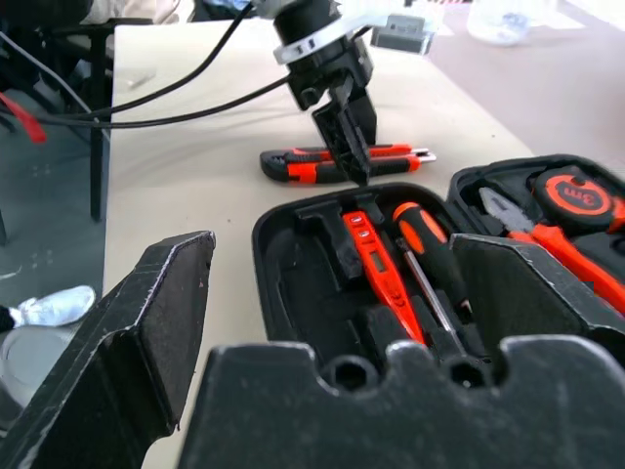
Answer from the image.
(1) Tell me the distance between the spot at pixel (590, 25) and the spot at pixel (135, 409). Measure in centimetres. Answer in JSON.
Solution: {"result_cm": 81.1}
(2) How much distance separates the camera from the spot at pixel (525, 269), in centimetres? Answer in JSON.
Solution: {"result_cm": 7.2}
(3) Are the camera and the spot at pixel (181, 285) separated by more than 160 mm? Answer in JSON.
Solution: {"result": false}
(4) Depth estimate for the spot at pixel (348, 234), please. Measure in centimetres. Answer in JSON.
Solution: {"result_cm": 25.8}
